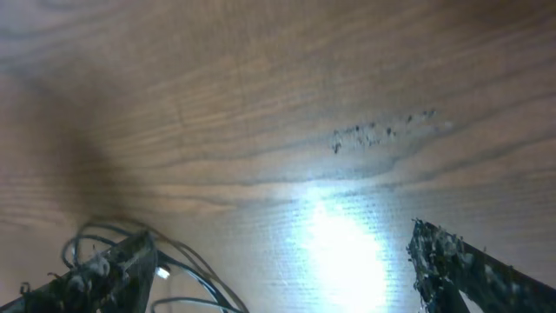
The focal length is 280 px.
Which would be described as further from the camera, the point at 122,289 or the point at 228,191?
the point at 228,191

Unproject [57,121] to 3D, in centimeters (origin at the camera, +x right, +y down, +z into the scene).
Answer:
(-25.0, -3.9, 32.1)

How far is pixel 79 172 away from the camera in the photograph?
1.089ft

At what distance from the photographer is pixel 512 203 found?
18.5 cm

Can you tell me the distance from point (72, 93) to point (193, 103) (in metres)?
0.155

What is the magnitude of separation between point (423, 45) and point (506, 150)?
8.6 centimetres

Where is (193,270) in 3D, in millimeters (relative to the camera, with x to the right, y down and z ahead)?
(-90, 127, 309)

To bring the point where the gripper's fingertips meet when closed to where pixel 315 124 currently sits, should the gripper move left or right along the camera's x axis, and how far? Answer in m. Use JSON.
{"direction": "right", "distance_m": 0.031}

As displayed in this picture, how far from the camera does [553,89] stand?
163 mm

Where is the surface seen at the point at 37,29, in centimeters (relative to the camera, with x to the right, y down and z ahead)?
(-24.9, -13.2, 29.3)

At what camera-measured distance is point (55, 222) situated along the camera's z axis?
1.242ft

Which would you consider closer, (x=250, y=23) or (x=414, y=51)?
(x=414, y=51)

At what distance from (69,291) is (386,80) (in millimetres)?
196

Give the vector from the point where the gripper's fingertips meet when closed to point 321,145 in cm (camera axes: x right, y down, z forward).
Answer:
(3.6, -4.2, 12.5)

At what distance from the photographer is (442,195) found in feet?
0.653

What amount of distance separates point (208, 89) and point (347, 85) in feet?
0.382

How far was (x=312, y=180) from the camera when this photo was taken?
231 mm

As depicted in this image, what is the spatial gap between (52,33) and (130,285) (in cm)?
32.0

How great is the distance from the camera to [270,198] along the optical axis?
0.250 m

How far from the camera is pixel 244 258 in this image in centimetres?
27.9

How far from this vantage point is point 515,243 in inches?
7.52

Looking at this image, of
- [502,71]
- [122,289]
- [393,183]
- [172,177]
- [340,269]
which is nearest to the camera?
[122,289]

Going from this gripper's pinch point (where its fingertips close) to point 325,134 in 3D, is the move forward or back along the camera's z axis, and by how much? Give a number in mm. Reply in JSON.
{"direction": "forward", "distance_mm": 122}

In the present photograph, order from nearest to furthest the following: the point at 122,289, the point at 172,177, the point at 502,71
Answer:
the point at 122,289, the point at 502,71, the point at 172,177

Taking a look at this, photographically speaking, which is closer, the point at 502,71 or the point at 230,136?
the point at 502,71

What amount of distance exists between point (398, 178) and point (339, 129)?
0.184 ft

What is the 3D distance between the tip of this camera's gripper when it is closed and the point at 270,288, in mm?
207
